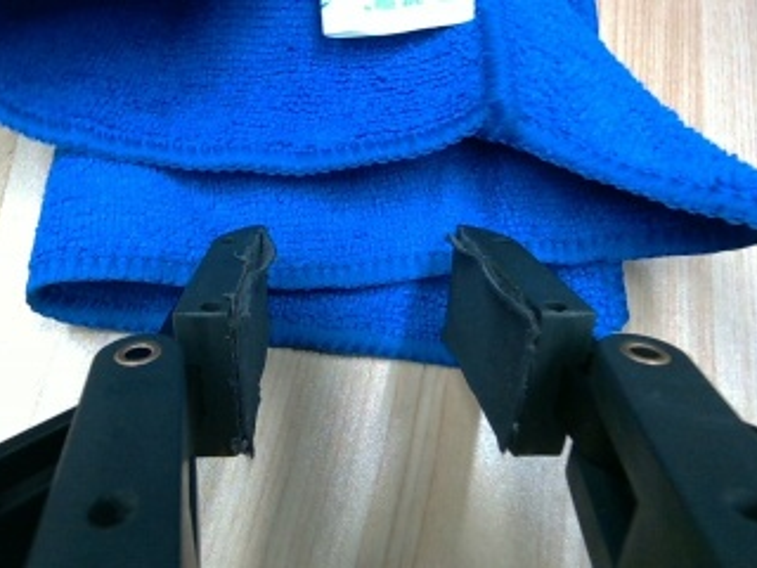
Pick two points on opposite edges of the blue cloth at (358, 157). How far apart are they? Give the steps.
True size ~ 6.2 cm
Opposite edges: (358, 41), (358, 351)
Size in pixels = 351 - 41 = 310 px
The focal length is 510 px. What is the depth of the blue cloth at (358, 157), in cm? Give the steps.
Distance = focal length * true size / size in pixels = 510 * 6.2 / 310 = 10.2 cm
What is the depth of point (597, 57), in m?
0.099
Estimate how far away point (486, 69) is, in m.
0.092
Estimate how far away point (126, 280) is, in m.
0.090
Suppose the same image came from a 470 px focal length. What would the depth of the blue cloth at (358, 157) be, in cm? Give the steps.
Distance = focal length * true size / size in pixels = 470 * 6.2 / 310 = 9.4 cm
